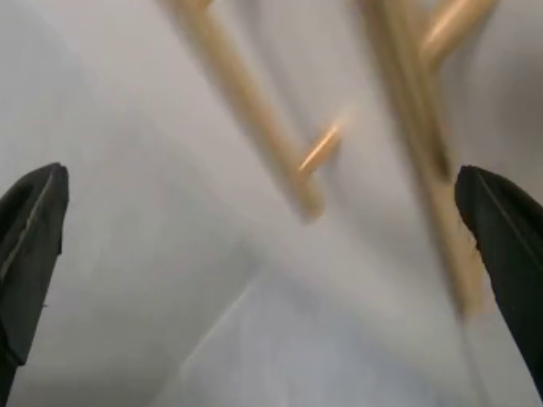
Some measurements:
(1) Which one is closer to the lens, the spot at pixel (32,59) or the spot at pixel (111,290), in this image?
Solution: The spot at pixel (32,59).
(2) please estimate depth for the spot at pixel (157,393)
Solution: 0.845 meters.
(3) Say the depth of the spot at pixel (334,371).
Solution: 0.768 meters.
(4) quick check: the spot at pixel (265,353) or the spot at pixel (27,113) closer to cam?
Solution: The spot at pixel (27,113).
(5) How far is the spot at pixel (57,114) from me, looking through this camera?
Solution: 0.535 meters.
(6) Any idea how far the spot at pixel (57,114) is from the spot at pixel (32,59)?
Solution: 0.064 meters.
